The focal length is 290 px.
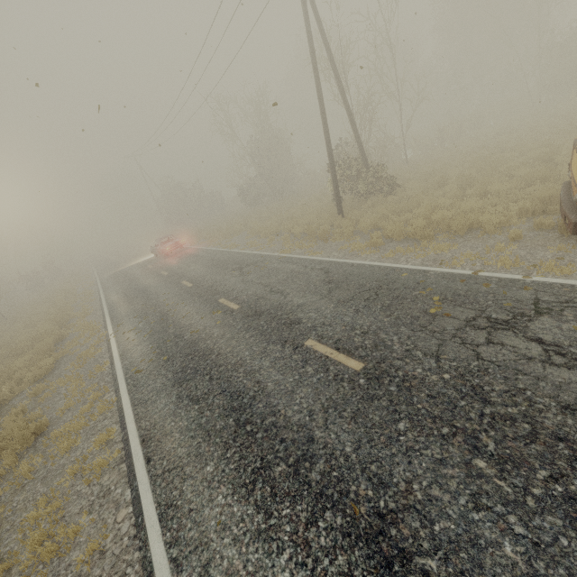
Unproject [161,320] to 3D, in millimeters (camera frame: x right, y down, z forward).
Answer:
(-4593, 1161, 10461)

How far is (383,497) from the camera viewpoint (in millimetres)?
3088

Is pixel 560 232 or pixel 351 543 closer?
pixel 351 543

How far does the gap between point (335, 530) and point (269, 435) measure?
159cm

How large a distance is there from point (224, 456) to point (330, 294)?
4.54m

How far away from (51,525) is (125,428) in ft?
5.43

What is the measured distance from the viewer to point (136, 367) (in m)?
8.00

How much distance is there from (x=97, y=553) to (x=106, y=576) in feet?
1.47

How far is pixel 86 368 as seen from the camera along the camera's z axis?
9.72 m

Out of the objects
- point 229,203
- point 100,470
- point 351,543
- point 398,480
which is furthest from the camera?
point 229,203

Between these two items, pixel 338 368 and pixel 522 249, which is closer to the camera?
pixel 338 368

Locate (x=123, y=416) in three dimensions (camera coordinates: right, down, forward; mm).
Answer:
(-3631, 2800, 6332)

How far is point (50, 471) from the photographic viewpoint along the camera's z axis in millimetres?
5766

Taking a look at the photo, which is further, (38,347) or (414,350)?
(38,347)

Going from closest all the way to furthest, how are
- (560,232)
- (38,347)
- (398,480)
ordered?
(398,480), (560,232), (38,347)

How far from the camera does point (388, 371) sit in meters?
4.56

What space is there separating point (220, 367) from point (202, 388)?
59cm

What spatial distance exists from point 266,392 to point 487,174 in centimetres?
1297

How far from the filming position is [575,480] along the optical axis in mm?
2645

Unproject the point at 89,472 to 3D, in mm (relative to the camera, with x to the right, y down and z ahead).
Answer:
(-3688, 3420, 5352)

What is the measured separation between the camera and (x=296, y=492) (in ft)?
11.4

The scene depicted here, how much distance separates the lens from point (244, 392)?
5379 millimetres

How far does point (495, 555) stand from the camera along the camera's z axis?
7.95 ft
